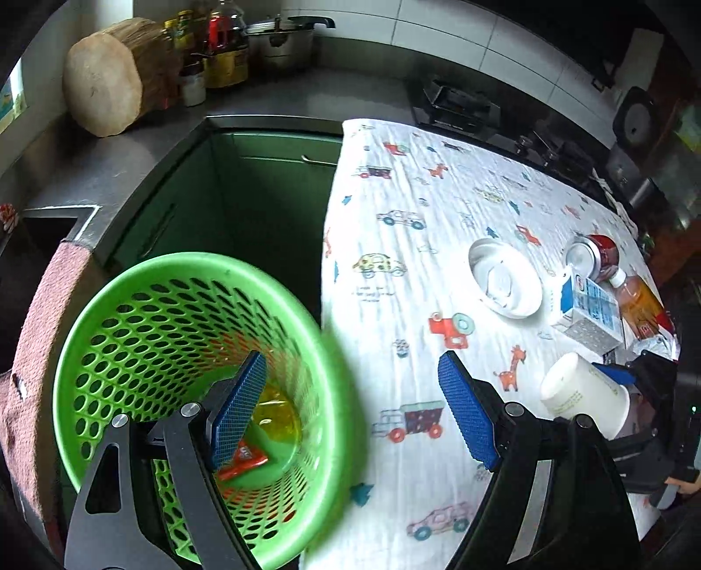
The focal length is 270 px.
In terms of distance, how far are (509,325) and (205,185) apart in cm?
60.5

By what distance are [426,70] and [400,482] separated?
1058mm

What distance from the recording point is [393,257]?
9.91 inches

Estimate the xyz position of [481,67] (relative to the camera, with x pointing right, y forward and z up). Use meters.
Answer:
(0.460, 0.651, 0.773)

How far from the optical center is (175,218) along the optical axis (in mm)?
420

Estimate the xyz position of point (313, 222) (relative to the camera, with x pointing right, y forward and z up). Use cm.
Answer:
(-10.0, 66.4, 15.4)

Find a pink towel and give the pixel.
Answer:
[44, 351]

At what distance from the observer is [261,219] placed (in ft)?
2.179

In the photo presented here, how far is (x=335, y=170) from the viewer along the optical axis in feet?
1.769

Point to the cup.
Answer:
(578, 395)

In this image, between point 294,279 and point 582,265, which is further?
point 294,279

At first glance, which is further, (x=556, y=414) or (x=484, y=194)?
(x=484, y=194)

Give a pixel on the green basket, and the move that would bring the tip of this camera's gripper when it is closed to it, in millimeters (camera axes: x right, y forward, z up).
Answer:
(197, 263), offset (-134, 76, 52)

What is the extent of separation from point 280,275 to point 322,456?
758 millimetres

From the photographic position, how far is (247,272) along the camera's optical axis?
0.205 meters

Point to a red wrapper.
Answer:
(243, 465)

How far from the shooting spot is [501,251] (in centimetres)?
26.9

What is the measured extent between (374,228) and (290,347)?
0.143m

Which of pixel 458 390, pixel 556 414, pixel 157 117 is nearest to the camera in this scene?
pixel 458 390

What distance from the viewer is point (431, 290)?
0.781ft

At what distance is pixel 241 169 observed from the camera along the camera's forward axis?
53.9 centimetres
